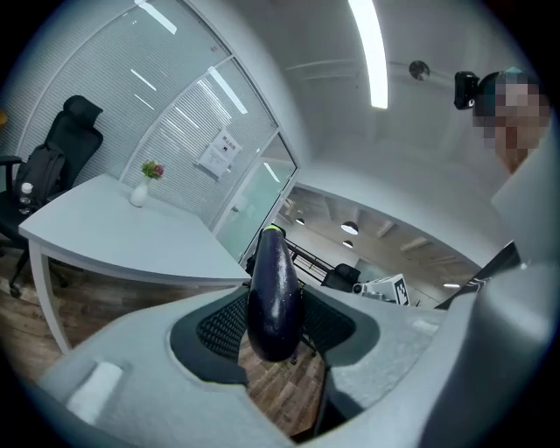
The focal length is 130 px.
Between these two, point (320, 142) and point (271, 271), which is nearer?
point (271, 271)

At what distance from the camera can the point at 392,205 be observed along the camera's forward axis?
1.642 metres

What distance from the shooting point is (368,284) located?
208mm

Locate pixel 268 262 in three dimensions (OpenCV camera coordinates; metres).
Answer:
(-0.009, 0.034, 0.109)

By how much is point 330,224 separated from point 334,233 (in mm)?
454

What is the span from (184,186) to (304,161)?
2.215 m

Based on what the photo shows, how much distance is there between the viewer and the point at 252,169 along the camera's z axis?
1718 mm

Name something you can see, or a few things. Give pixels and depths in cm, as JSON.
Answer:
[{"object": "eggplant", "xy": [273, 293], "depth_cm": 9.1}]

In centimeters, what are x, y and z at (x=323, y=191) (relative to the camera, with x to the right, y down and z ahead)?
(80.9, -57.8, 230.4)

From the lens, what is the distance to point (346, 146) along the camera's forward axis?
94.07 inches

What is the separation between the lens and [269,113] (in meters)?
1.489

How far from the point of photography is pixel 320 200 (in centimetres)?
518.6

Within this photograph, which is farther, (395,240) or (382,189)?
(395,240)

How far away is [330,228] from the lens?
5.890 meters

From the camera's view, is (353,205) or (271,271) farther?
(353,205)

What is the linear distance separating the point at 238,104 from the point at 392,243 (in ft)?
21.045

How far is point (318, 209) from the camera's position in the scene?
573.8 cm

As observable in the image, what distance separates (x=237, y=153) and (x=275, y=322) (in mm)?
1719
